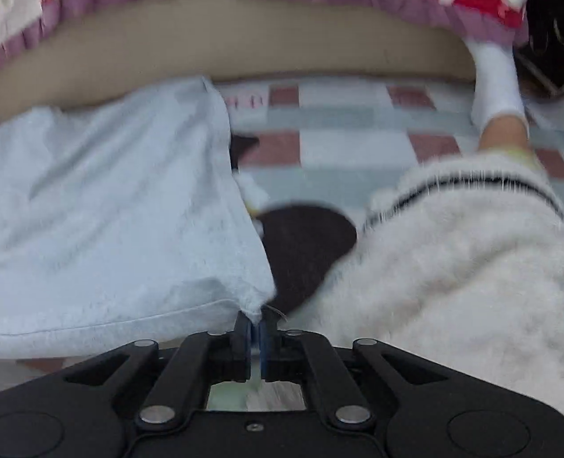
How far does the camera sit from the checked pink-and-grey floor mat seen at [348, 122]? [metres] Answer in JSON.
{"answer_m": 0.422}
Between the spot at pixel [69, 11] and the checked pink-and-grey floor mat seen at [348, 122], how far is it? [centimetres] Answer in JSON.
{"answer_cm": 43.8}
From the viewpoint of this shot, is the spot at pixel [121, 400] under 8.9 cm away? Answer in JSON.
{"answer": true}
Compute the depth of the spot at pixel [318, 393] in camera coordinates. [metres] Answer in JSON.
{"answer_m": 0.063}
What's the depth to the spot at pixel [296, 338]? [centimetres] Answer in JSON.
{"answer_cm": 9.3}
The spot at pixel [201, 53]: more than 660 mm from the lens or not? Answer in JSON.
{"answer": false}
